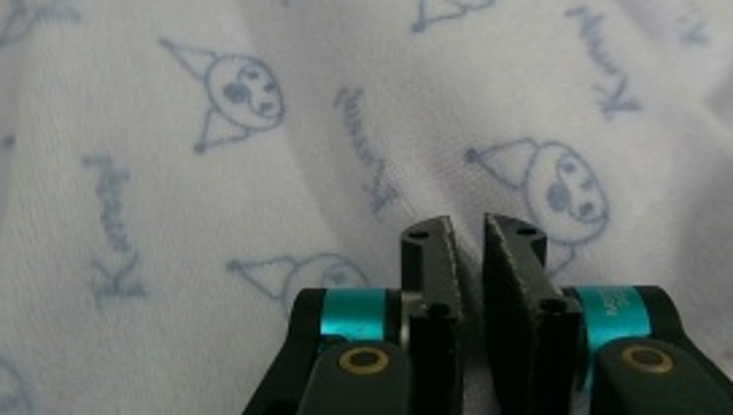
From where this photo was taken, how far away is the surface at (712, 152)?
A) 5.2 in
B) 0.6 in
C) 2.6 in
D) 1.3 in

A) 5.2 in

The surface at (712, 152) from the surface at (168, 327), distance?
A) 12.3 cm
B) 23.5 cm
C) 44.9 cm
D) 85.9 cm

A) 12.3 cm

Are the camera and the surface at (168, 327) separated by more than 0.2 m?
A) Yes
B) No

B) No

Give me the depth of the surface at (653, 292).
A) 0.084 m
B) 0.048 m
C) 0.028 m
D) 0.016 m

A) 0.084 m

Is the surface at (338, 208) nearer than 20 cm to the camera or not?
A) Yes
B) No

A) Yes

